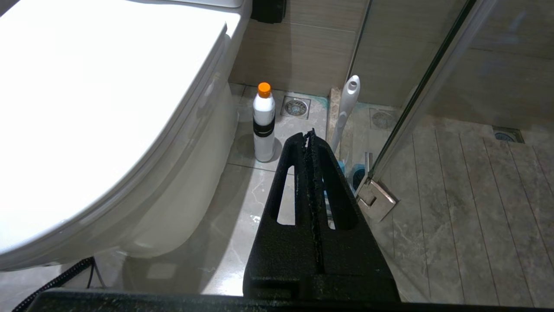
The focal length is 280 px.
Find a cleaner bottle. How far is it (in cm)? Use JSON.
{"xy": [263, 122], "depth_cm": 74.1}
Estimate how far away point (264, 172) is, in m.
0.869
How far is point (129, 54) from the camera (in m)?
0.463
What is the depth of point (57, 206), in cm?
32.2
